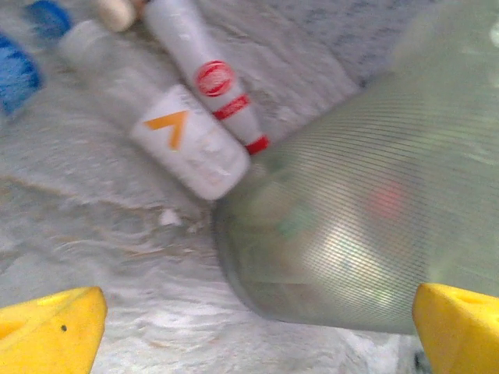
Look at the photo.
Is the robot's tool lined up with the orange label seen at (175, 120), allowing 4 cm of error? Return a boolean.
False
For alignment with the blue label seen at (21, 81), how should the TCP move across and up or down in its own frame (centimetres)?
15.7 cm left, 4.9 cm up.
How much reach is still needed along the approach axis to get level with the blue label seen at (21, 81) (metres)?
About 0.141 m.
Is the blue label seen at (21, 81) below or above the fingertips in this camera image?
Above.
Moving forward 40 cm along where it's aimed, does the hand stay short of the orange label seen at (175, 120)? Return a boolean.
False
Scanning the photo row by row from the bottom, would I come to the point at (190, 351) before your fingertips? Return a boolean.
True.
